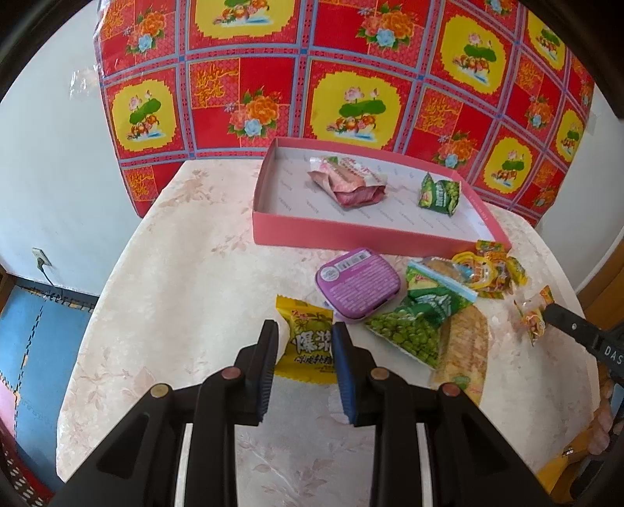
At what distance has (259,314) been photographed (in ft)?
0.511

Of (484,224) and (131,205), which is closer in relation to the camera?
(484,224)

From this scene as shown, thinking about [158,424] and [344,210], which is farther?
[344,210]

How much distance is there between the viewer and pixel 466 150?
27.3 centimetres

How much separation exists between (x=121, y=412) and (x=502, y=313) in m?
0.324

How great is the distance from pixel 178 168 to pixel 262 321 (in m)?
0.289

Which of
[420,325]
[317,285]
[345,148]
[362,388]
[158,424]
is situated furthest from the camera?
[345,148]

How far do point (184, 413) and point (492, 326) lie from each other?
0.236m

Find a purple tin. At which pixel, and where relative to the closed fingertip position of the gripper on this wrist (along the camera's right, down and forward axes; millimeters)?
(357, 282), offset (39, -23, 30)

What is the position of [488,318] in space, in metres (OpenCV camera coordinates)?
(0.173, 0.048, 0.167)

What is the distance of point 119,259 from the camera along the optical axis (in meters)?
0.168

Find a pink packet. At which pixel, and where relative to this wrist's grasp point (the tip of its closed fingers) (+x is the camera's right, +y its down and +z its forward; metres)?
(351, 183), offset (0.048, -0.114, 0.085)

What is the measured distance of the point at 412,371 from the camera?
0.136 m

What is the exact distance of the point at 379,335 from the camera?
14.7 centimetres

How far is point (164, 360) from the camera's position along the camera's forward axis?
0.123m

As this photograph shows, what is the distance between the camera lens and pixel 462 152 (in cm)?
27.6

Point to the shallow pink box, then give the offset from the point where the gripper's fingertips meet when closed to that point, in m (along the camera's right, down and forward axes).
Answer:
(351, 233), offset (0.039, -0.060, 0.052)

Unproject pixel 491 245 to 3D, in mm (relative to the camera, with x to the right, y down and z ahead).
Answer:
(191, -20, 183)

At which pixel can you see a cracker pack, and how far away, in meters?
(463, 351), 0.123 meters

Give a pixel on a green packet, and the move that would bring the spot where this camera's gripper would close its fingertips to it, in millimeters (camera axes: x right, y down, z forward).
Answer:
[438, 194], offset (168, -122, 117)

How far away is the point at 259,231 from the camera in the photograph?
0.184m

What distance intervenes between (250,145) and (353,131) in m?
0.140

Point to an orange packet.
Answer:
[532,321]
